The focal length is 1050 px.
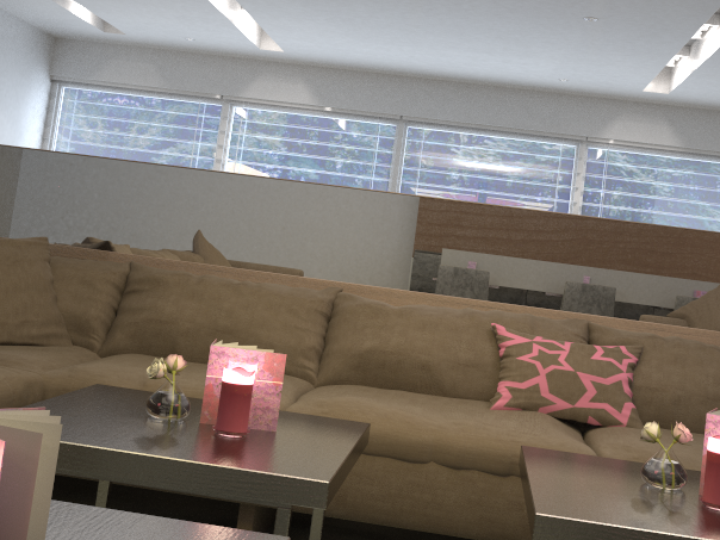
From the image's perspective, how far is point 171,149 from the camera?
1046 centimetres

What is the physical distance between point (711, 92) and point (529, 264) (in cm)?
603

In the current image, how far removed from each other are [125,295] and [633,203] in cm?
737

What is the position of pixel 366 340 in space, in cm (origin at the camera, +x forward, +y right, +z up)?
(322, 2, -21)

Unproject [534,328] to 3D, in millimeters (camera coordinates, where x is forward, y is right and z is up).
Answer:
(3239, 533, -176)

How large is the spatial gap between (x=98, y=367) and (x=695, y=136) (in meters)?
7.96

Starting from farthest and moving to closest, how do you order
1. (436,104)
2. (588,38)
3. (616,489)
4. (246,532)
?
(436,104), (588,38), (616,489), (246,532)

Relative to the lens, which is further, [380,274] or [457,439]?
[380,274]

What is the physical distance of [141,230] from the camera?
12.0 ft

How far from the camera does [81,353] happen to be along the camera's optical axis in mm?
3242

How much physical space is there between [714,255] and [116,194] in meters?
2.03

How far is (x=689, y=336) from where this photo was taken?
345 cm

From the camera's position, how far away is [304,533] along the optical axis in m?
3.05

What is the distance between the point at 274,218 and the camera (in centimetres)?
361

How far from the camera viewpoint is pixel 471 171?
1012 centimetres

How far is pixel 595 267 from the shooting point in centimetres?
349

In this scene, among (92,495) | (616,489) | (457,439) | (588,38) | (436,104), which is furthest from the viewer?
(436,104)

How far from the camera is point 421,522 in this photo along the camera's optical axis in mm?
2714

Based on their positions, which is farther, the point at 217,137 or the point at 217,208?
the point at 217,137

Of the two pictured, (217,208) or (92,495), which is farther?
(217,208)

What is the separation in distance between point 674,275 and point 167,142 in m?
7.71

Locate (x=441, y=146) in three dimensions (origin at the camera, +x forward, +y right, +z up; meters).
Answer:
(10.15, 0.79, 1.20)

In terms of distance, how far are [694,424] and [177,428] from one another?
1648 mm
